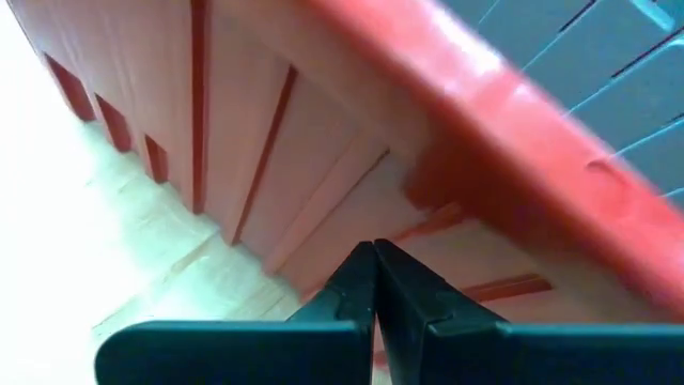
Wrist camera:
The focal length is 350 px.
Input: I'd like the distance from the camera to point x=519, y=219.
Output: About 7.4 centimetres.
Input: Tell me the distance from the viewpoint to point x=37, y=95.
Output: The camera is 22.5 centimetres from point x=37, y=95.
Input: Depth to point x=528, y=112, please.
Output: Around 6.8 centimetres.
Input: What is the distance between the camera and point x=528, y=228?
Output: It's 7.4 centimetres away.
